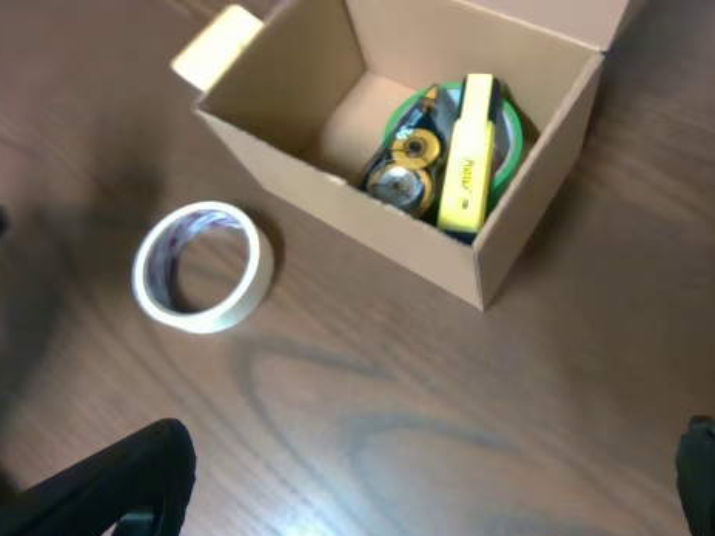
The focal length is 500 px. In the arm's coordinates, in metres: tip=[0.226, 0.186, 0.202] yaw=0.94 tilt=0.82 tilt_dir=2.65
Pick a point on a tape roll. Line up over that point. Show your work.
Tape roll: pixel (204, 216)
Where the gripper would land: (482, 470)
Offset right in the picture ~ -0.193 m
Offset up in the picture ~ 0.167 m
Picture right, in the arm's axes = (cos(yaw), sin(yaw)) = (cos(0.94), sin(0.94)) = (0.590, 0.808)
Picture up, in the arm's axes = (-sin(yaw), cos(yaw)) = (-0.808, 0.590)
Move = offset right * picture right + offset up * picture up = -0.193 * (0.590, 0.808) + 0.167 * (-0.808, 0.590) = (-0.249, -0.057) m
Goal = tip + move = (0.226, 0.186) + (-0.249, -0.057) = (-0.023, 0.129) m
Distance to move = sqrt((-0.249)**2 + (-0.057)**2) = 0.255 m
Lined up to begin with (within 0.02 m)? 0.255 >= 0.02, so no
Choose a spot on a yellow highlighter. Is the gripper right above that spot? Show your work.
Yellow highlighter: pixel (470, 151)
Where the gripper would land: (482, 470)
Offset right in the picture ~ 0.001 m
Offset up in the picture ~ 0.172 m
Picture right, in the arm's axes = (cos(yaw), sin(yaw)) = (cos(0.94), sin(0.94)) = (0.590, 0.808)
Picture up, in the arm's axes = (-sin(yaw), cos(yaw)) = (-0.808, 0.590)
Move = offset right * picture right + offset up * picture up = 0.001 * (0.590, 0.808) + 0.172 * (-0.808, 0.590) = (-0.138, 0.102) m
Goal = tip + move = (0.226, 0.186) + (-0.138, 0.102) = (0.088, 0.288) m
Distance to move = sqrt((-0.138)**2 + 0.102**2) = 0.172 m
Lined up (within 0.02 m)? 0.172 >= 0.02, so no
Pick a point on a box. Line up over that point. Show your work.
Box: pixel (339, 56)
Where the gripper would land: (482, 470)
Offset right in the picture ~ -0.095 m
Offset up in the picture ~ 0.285 m
Picture right, in the arm's axes = (cos(yaw), sin(yaw)) = (cos(0.94), sin(0.94)) = (0.590, 0.808)
Picture up, in the arm's axes = (-sin(yaw), cos(yaw)) = (-0.808, 0.590)
Move = offset right * picture right + offset up * picture up = -0.095 * (0.590, 0.808) + 0.285 * (-0.808, 0.590) = (-0.286, 0.091) m
Goal = tip + move = (0.226, 0.186) + (-0.286, 0.091) = (-0.060, 0.277) m
Distance to move = sqrt((-0.286)**2 + 0.091**2) = 0.300 m
Lined up to begin with (within 0.02 m)? 0.300 >= 0.02, so no
